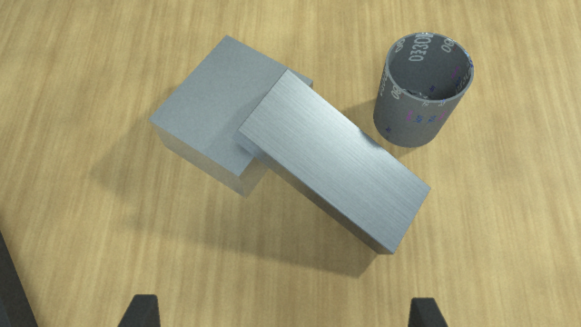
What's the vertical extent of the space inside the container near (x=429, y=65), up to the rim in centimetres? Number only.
5.5
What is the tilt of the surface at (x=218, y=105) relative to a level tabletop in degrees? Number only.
0
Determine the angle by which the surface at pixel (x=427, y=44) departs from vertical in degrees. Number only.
2
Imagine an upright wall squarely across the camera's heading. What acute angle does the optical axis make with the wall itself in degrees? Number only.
25
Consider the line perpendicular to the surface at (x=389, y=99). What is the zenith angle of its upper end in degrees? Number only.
88
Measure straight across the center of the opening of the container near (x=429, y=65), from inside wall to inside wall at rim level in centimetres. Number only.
4.8
